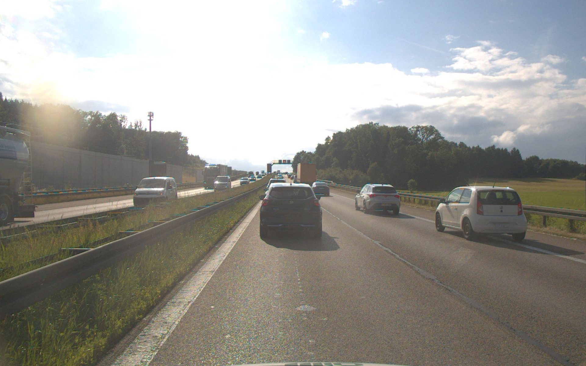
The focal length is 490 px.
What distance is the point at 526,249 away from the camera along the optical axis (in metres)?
11.9

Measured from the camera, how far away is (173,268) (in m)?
7.98

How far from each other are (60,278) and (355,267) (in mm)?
5360

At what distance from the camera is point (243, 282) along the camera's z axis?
7486mm

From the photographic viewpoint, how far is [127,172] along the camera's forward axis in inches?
3146

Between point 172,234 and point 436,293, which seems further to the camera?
point 172,234

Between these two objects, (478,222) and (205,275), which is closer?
(205,275)

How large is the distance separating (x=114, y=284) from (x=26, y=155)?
17522 mm

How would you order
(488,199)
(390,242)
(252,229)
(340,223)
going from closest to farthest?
1. (390,242)
2. (488,199)
3. (252,229)
4. (340,223)

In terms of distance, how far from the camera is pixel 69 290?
5.03 metres

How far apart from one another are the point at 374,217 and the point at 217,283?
15.0 metres

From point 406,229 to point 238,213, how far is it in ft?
22.7

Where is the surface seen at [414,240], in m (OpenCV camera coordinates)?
(3.22, 1.47, 13.11)

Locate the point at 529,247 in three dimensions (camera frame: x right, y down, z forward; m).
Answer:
(5.86, 1.53, 12.17)

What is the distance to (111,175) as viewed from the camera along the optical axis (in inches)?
2863

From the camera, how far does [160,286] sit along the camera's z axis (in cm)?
665

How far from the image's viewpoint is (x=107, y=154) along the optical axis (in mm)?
71365

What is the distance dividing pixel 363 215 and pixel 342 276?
14819mm

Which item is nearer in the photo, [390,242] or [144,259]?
[144,259]

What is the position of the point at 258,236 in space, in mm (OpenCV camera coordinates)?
(-981, 1424, 13848)

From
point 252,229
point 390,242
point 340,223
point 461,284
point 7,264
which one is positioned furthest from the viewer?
point 340,223

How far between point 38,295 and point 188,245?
17.5 feet

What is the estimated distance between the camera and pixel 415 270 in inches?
345
